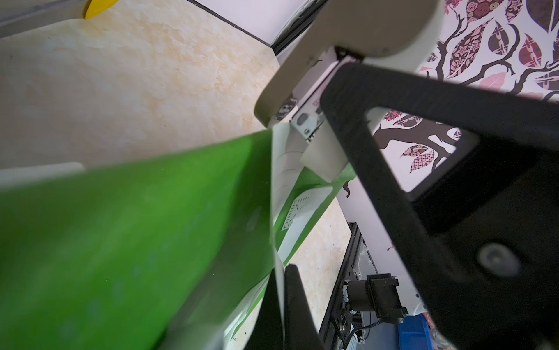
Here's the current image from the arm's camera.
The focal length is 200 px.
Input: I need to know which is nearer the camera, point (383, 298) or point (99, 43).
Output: Point (99, 43).
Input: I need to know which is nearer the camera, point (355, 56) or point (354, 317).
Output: Point (355, 56).
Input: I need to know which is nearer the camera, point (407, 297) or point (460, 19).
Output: Point (407, 297).
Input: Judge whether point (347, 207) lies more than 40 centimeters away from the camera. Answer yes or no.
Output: yes
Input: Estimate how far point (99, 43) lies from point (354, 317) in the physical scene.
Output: It's about 68.7 centimeters.
